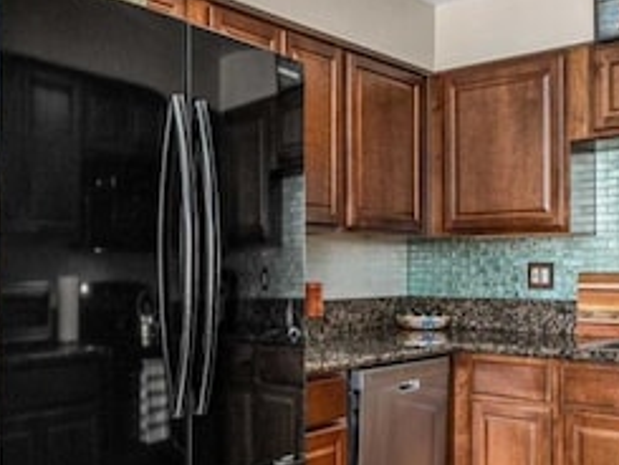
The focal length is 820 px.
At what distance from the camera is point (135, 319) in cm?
174

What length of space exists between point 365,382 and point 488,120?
1454mm

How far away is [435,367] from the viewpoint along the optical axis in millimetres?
3198

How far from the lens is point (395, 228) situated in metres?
3.61

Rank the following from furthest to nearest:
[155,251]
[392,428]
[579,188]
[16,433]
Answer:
[579,188] → [392,428] → [155,251] → [16,433]

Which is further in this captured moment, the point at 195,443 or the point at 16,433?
the point at 195,443

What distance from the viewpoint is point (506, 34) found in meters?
3.75

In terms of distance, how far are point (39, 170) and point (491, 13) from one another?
2715 millimetres

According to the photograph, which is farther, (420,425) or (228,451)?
(420,425)

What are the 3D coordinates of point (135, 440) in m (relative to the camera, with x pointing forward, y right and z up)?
(1.72, -0.38, -0.45)

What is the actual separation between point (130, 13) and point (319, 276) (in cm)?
201

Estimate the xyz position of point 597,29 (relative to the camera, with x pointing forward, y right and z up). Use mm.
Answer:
(3450, 1157, 803)

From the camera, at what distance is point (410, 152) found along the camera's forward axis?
3751mm

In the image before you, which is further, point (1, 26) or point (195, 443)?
point (195, 443)

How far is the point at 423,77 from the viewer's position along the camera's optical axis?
3.88 meters

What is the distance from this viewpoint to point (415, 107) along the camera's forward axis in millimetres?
3817

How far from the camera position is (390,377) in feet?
9.66

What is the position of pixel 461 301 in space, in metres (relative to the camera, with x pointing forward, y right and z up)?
(4.01, 0.74, -0.35)

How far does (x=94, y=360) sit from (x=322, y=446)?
1.20m

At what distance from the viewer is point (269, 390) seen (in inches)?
82.3

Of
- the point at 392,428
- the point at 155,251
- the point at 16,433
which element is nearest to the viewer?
the point at 16,433

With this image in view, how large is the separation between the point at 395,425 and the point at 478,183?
124 centimetres

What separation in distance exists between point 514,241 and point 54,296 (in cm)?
271
